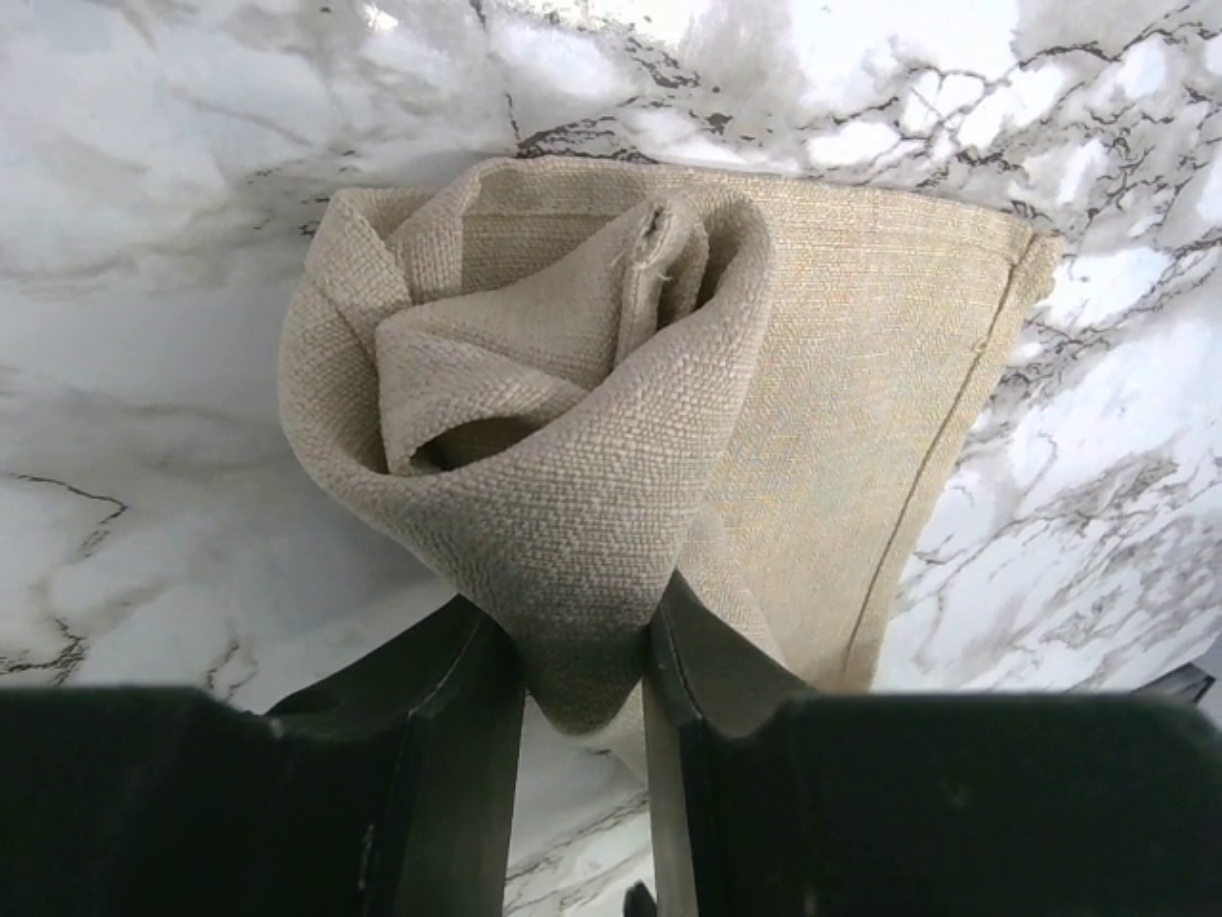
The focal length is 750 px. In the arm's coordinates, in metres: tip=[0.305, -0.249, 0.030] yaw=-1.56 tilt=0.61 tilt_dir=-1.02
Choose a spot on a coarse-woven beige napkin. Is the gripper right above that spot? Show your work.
Coarse-woven beige napkin: at (583, 377)
Going straight down, the gripper lands at: (550, 522)
Error right in the image ≈ -0.004 m
Error up in the image ≈ 0.047 m
Image right, in the arm's axes = (cos(yaw), sin(yaw)) = (cos(-1.56), sin(-1.56)) = (0.011, -1.000)
Image up, in the arm's axes = (-sin(yaw), cos(yaw)) = (1.000, 0.011)
Move = error right × image right + error up × image up = -0.004 × (0.011, -1.000) + 0.047 × (1.000, 0.011) = (0.047, 0.005) m
New position = tip + move = (0.305, -0.249) + (0.047, 0.005) = (0.352, -0.244) m
Length of the move = √(0.047² + 0.005²) = 0.047 m
Lined up (within 0.02 m)? 0.047 ≥ 0.02, so no
